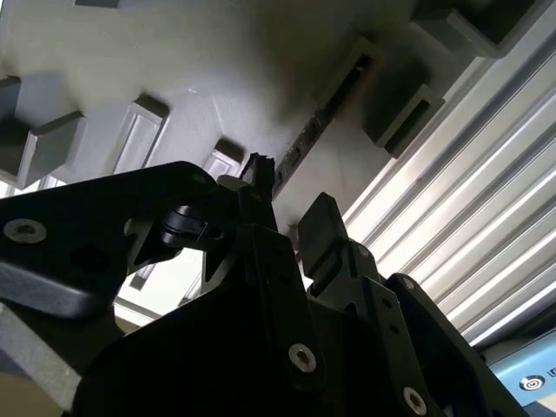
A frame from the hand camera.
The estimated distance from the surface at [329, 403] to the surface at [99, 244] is 0.055 metres.
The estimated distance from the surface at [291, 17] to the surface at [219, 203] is 0.107 metres.
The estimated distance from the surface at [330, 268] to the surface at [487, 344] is 0.241 metres.
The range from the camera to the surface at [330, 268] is 0.121 metres.
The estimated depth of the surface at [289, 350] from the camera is 0.063 metres.
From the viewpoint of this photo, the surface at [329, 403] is 0.061 metres away.
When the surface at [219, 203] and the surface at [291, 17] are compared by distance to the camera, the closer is the surface at [219, 203].
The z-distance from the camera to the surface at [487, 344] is 0.281 metres.
